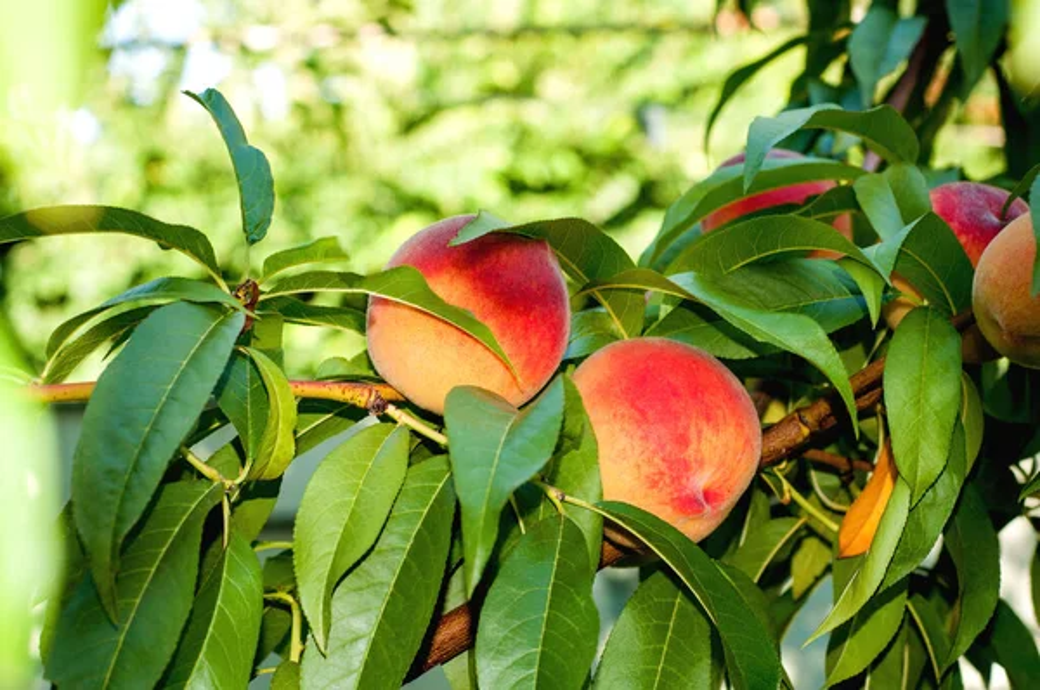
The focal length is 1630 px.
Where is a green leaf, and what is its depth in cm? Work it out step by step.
Location: (143, 423)
Opposite edges: (97, 590), (195, 305)
Apparent span = √((195 - 97)² + (590 - 305)²) = 301 px
Physical span ≈ 9.1 cm
Depth = focal length · physical span / apparent span = 1630 · 9.1 / 301 = 49.3 cm
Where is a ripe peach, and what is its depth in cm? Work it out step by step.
Location: (493, 299)
Opposite edges: (371, 358), (564, 281)
Apparent span = √((564 - 371)² + (358 - 281)²) = 208 px
Physical span ≈ 7.5 cm
Depth = focal length · physical span / apparent span = 1630 · 7.5 / 208 = 58.8 cm
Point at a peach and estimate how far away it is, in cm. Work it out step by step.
Location: (671, 430)
Opposite edges: (611, 344), (728, 512)
Apparent span = √((728 - 611)² + (512 - 344)²) = 205 px
Physical span ≈ 7.5 cm
Depth = focal length · physical span / apparent span = 1630 · 7.5 / 205 = 59.6 cm
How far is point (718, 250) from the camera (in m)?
0.632
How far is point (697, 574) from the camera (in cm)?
55.6
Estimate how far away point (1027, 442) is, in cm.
73.6
